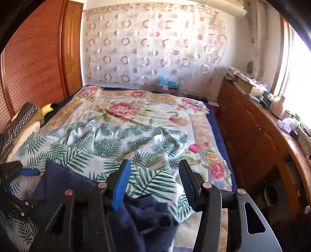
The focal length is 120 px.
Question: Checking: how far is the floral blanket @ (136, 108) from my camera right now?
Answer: 1.014m

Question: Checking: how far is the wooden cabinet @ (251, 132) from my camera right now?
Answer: 0.922m

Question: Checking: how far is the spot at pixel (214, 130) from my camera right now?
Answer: 0.914m

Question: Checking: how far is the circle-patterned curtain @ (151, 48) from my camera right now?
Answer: 1.469m

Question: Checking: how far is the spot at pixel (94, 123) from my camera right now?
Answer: 0.770m

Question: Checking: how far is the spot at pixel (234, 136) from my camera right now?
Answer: 1.236m

